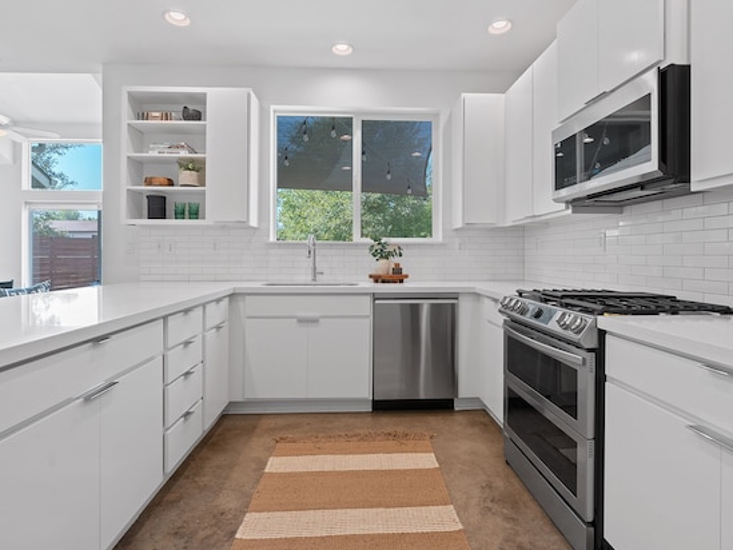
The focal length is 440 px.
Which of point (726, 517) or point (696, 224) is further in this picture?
point (696, 224)

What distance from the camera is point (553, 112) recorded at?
101 inches

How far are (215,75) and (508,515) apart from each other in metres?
3.75

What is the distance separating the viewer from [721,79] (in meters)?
1.40

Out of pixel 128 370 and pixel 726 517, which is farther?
pixel 128 370

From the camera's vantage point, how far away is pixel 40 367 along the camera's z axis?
3.73ft

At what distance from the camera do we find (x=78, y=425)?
130 cm

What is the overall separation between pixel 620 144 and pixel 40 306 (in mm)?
2427

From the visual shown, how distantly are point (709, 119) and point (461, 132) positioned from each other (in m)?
2.11

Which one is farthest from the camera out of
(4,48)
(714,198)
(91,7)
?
(4,48)

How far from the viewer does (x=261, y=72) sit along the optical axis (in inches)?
146

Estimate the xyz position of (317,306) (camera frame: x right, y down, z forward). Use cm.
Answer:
(-35, 22, 313)

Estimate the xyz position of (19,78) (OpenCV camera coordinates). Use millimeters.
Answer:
(-4498, -2555, 5753)

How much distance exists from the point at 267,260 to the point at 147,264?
3.24 feet

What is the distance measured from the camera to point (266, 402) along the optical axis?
10.6ft

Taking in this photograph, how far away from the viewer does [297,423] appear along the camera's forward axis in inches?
119

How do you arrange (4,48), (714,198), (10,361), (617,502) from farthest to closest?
(4,48)
(714,198)
(617,502)
(10,361)

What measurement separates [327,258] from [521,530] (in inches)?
97.6

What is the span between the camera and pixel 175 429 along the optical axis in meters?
2.09

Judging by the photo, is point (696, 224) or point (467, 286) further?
point (467, 286)

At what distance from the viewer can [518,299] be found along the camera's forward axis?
221cm

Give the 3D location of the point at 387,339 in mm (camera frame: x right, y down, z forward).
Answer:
(153, 462, 3145)

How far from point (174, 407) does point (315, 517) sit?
2.70ft
